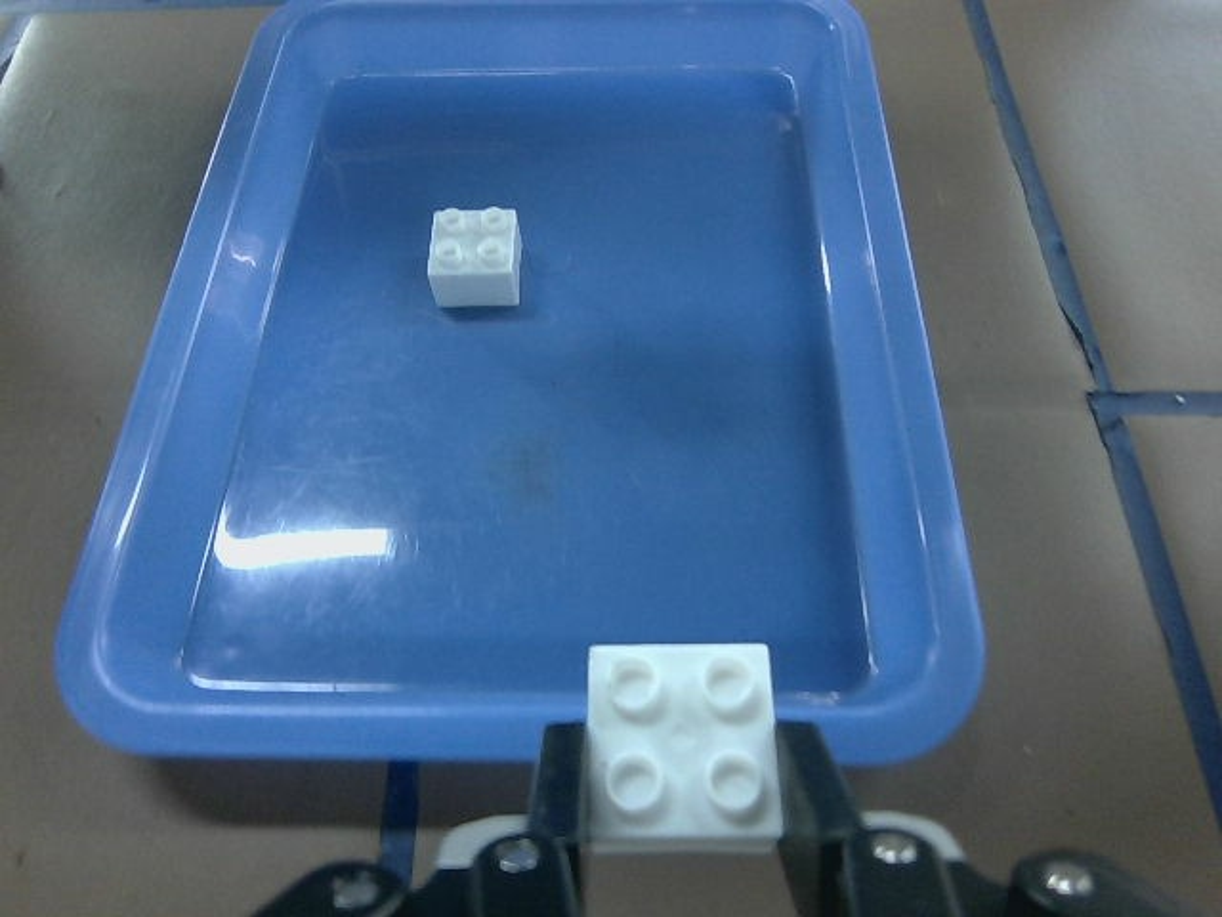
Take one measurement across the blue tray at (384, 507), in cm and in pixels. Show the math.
Actual size ≈ 26.1 cm
Edges: (142, 375), (932, 381)
Size in the image = sqrt((932 - 142)^2 + (381 - 375)^2) = 790 px
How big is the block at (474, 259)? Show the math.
Actual size ≈ 3.6 cm
Edges: (474, 211), (474, 306)
Size in the image = 306 - 211 = 95 px
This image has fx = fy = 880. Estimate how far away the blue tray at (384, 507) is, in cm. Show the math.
Distance from the camera = focal length * actual size / size in the image = 880 * 26.1 / 790 = 29.1 cm
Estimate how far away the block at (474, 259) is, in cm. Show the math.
Distance from the camera = focal length * actual size / size in the image = 880 * 3.6 / 95 = 33.3 cm
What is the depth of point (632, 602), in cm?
27.8
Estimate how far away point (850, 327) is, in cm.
32.5
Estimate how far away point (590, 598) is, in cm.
27.9
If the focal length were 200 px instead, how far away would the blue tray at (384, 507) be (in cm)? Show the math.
Distance from the camera = focal length * actual size / size in the image = 200 * 26.1 / 790 = 6.6 cm
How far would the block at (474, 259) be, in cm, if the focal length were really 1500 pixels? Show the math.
Distance from the camera = focal length * actual size / size in the image = 1500 * 3.6 / 95 = 56.8 cm
